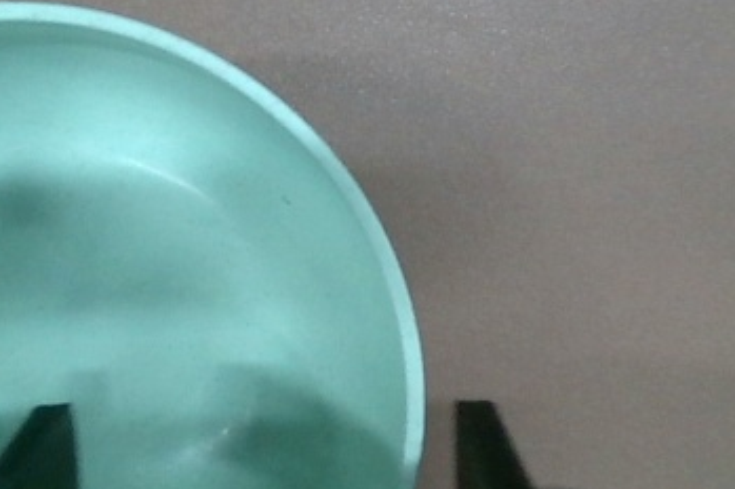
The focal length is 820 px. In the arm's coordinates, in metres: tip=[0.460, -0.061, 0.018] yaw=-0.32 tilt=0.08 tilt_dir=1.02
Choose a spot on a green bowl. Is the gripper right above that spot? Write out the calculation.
Green bowl: at (1, 283)
Going straight down, the gripper lands at: (267, 414)
Offset right in the picture ≈ -0.057 m
Offset up in the picture ≈ 0.029 m
Picture right, in the arm's axes = (cos(yaw), sin(yaw)) = (cos(-0.32), sin(-0.32)) = (0.949, -0.315)
Picture up, in the arm's axes = (-sin(yaw), cos(yaw)) = (0.315, 0.949)
Move = offset right · picture right + offset up · picture up = -0.057 · (0.949, -0.315) + 0.029 · (0.315, 0.949) = (-0.045, 0.045) m
New position = tip + move = (0.460, -0.061) + (-0.045, 0.045) = (0.415, -0.016) m
Distance to move = √((-0.045)² + 0.045²) = 0.064 m
Lined up (within 0.02 m)? 0.064 ≥ 0.02, so no
